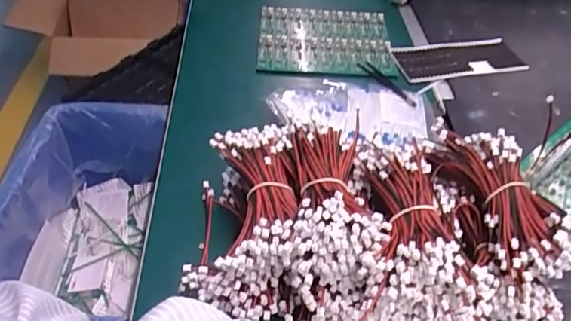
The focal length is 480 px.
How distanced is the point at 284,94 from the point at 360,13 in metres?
0.27

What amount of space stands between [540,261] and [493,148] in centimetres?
12.8

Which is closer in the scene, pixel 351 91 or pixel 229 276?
pixel 229 276

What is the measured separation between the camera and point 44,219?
0.75 meters

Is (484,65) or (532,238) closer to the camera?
(532,238)

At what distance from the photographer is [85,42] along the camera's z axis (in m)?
1.54

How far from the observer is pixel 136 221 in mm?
846

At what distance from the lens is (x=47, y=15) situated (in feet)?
5.10

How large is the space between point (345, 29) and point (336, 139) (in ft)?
1.18

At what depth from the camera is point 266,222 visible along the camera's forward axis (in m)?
0.38

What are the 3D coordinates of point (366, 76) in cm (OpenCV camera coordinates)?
(11.5, -11.7, 67.1)

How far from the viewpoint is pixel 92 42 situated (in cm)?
155.5

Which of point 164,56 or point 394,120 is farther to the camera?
point 164,56

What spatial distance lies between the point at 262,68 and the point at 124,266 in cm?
39.0

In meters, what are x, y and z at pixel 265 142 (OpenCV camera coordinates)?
(-0.018, -0.017, 0.455)

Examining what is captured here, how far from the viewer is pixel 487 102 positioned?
2.100 ft

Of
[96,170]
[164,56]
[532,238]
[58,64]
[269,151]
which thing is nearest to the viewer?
[532,238]

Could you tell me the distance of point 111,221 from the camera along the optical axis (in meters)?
0.85

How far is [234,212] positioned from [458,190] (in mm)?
224

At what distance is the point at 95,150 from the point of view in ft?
2.90

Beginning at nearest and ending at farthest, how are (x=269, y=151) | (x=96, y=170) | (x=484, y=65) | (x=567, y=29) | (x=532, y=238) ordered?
1. (x=532, y=238)
2. (x=269, y=151)
3. (x=484, y=65)
4. (x=567, y=29)
5. (x=96, y=170)

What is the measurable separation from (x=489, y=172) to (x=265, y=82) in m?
0.33

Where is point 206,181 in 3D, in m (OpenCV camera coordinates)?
(-0.082, 0.023, 0.506)
